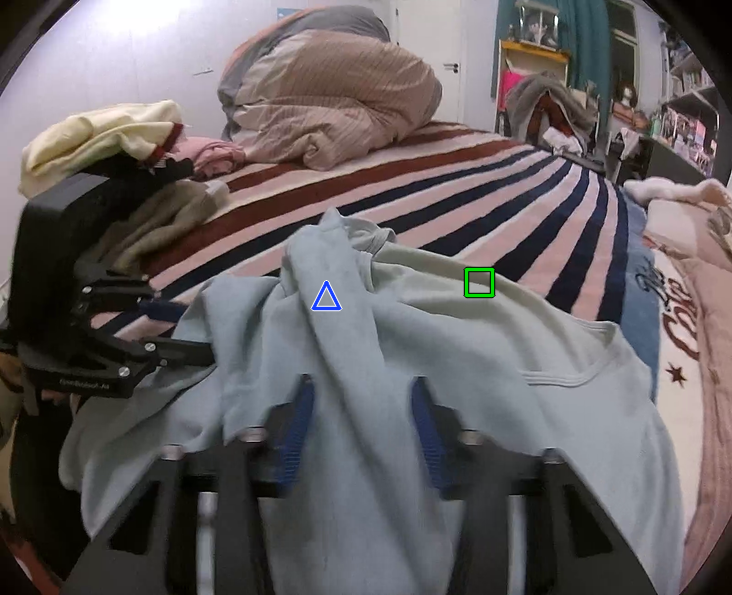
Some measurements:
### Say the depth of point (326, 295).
Approx. 162 mm

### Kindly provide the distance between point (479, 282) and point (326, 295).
Approx. 141 mm

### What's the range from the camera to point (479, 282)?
Approx. 229 mm

